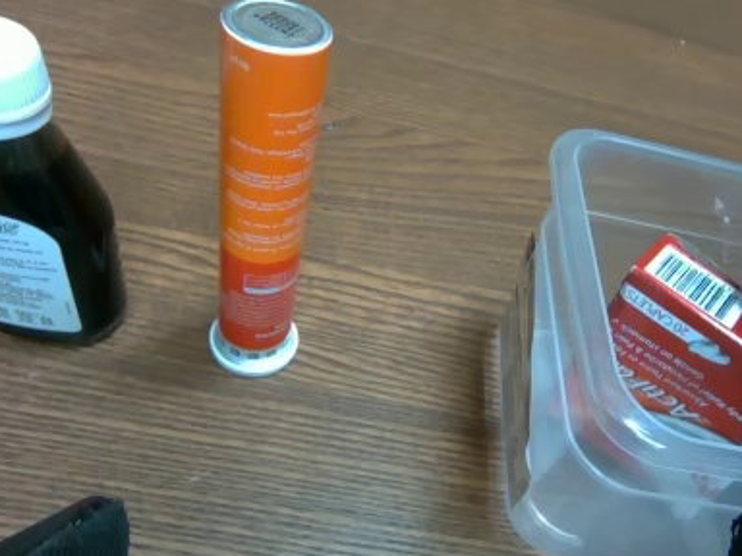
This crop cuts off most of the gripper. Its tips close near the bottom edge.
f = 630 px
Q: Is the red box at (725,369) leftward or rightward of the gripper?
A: right
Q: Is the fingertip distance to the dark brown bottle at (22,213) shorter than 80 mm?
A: no
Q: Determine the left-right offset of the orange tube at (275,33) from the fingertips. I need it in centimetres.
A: left 3.6 cm
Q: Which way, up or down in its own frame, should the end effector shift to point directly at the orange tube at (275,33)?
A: up
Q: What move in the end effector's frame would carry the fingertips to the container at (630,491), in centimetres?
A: right 5.6 cm; down 4.5 cm; forward 5.9 cm
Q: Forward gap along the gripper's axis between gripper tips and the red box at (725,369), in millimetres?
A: 96 mm
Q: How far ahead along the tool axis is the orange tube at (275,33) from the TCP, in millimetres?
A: 94 mm
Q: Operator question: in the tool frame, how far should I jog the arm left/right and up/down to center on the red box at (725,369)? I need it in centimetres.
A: right 9.4 cm; down 2.9 cm
